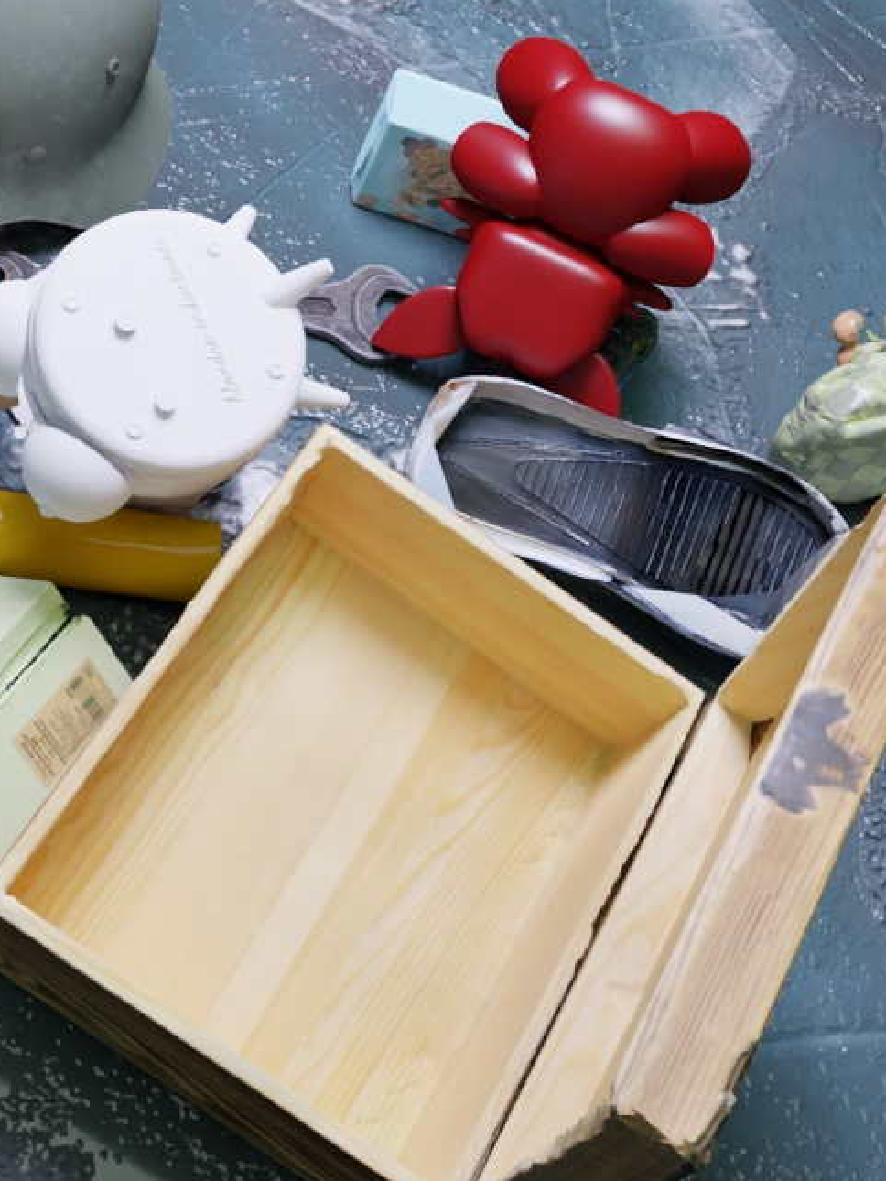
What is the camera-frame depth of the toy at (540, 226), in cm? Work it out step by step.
Edge pixels: (552, 38), (422, 358)
Real size across the view ≈ 19.6 cm
Size in the image = √((552 - 422)² + (358 - 38)²) = 345 px
Focal length ≈ 1680 px
Distance = focal length · real size / size in the image = 1680 · 19.6 / 345 = 95.4 cm
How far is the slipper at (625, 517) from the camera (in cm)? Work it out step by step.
Edge pixels: (428, 406), (801, 587)
Real size across the view ≈ 23.1 cm
Size in the image = √((801 - 428)² + (587 - 406)²) = 415 px
Distance = focal length · real size / size in the image = 1680 · 23.1 / 415 = 93.5 cm
